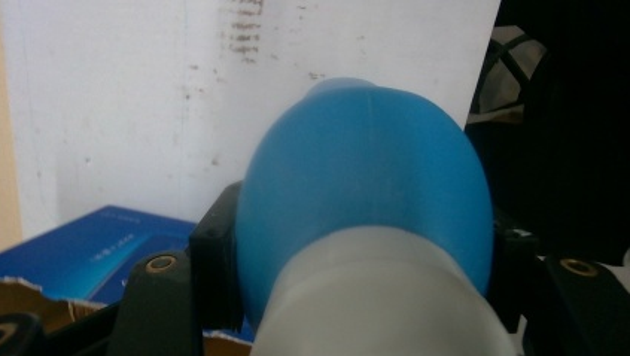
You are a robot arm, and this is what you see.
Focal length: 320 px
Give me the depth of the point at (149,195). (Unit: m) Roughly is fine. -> 0.38m.
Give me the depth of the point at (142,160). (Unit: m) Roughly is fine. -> 0.37m.
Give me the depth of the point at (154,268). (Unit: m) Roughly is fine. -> 0.07m.
